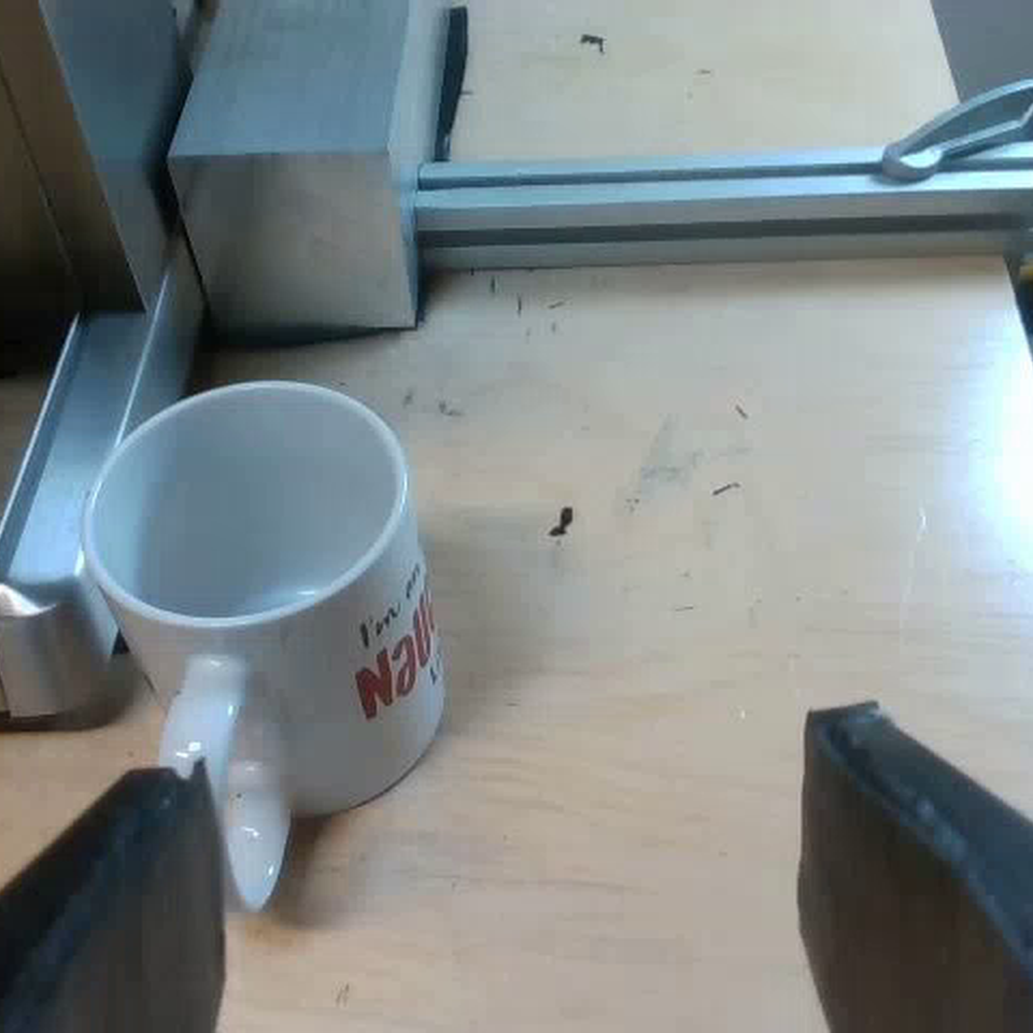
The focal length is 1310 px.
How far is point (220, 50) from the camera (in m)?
0.488
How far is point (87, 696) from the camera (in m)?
0.385
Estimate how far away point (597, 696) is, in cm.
39.2
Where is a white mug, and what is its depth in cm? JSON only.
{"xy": [259, 564], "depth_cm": 39.7}
